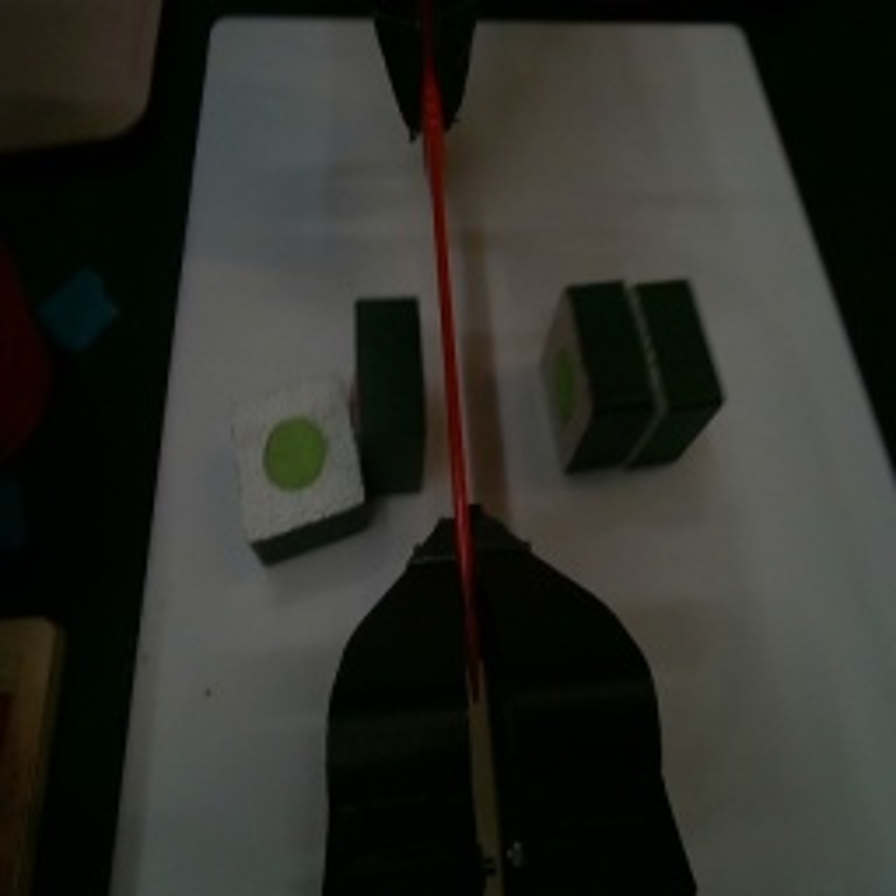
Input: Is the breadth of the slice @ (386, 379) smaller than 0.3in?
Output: No.
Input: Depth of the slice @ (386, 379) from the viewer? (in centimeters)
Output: 15.4cm.
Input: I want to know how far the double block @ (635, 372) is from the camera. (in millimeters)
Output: 161mm.
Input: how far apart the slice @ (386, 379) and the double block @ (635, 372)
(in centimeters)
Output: 7.4cm.
